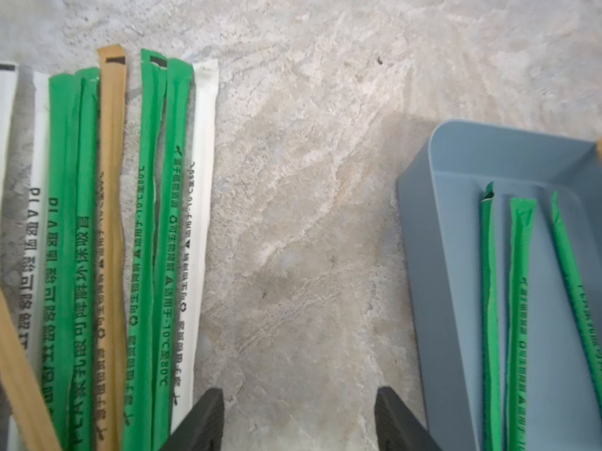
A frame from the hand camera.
[INFO] hand lateral shift for the white straw at <207, 70>: left: 6 cm
[INFO] the green straw at <181, 70> vert. offset from the gripper's centerline, wrist cam: up: 9 cm
[INFO] the white straw at <207, 70> camera distance: 17 cm
[INFO] the green straw at <181, 70> depth: 17 cm
[INFO] the green straw at <181, 70> lateral offset from jaws: left: 7 cm
